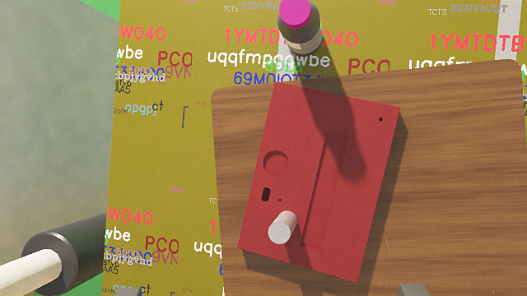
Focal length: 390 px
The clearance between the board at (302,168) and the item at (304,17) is 3.8 centimeters.
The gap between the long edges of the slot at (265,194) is 0.9 centimeters.
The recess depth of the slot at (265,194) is 1.1 centimeters.
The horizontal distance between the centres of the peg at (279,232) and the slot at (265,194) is 4.0 centimeters.
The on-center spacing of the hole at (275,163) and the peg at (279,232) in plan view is 7.0 centimeters.
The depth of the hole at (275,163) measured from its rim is 0.4 centimeters.
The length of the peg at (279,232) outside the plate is 6.3 centimeters.
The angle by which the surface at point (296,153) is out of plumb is 90 degrees.
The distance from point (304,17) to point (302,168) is 17.5 centimeters.
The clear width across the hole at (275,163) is 3.2 centimeters.
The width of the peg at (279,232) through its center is 2.3 centimeters.
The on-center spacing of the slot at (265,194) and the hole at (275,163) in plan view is 4.0 centimeters.
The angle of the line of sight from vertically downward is 11 degrees.
